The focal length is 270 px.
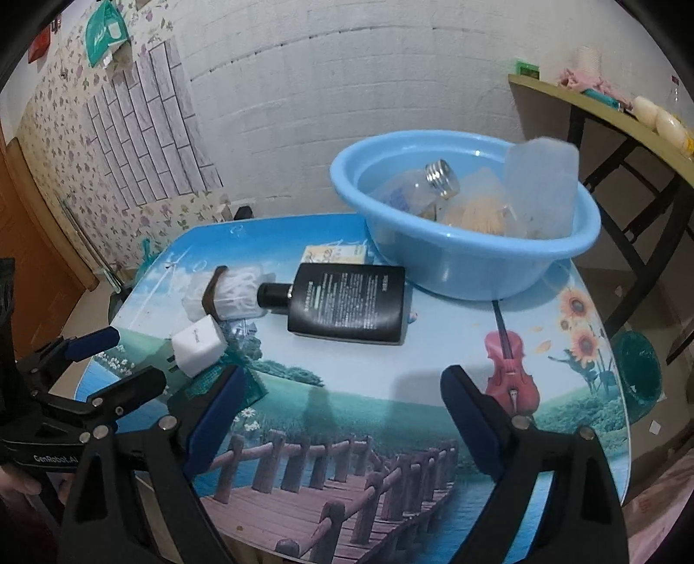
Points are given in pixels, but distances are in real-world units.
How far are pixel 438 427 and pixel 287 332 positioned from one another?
0.142 m

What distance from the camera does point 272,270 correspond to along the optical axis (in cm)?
28.2

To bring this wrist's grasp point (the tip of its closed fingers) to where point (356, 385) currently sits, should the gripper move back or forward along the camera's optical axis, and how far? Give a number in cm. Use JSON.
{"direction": "forward", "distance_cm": 5.2}

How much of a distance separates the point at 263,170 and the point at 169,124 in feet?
1.305

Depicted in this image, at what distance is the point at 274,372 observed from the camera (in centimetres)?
19.7

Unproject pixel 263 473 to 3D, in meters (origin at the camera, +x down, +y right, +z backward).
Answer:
(0.121, -0.054, -0.141)

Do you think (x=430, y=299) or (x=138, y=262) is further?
(x=138, y=262)

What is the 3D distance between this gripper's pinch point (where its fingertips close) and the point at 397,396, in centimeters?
6.5

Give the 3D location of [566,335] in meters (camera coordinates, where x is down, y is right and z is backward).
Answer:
(0.039, 0.198, -0.173)

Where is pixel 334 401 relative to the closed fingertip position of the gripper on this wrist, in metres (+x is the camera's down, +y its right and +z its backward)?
(0.040, -0.008, -0.045)

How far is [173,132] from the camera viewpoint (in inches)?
25.07

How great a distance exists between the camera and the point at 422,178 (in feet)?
0.610

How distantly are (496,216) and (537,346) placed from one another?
0.112 metres

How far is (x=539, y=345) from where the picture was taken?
175mm

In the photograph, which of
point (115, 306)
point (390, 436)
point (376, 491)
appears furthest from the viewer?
point (115, 306)

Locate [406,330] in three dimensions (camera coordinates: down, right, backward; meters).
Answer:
(0.031, 0.050, -0.207)

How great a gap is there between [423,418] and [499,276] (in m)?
0.112

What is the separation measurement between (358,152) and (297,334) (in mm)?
195

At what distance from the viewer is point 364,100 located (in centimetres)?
55.2

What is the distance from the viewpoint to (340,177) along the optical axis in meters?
0.195

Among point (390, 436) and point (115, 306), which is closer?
point (390, 436)

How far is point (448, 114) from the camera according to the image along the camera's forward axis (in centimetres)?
53.9

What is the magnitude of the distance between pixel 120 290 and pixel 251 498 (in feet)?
5.005

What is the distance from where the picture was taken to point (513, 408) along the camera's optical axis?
14.7cm

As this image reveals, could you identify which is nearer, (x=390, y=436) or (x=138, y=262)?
(x=390, y=436)

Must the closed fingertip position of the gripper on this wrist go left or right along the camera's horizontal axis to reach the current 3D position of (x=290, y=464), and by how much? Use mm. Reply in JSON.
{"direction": "left", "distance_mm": 36}

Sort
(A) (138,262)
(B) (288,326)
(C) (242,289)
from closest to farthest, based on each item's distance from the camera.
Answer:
(B) (288,326)
(C) (242,289)
(A) (138,262)
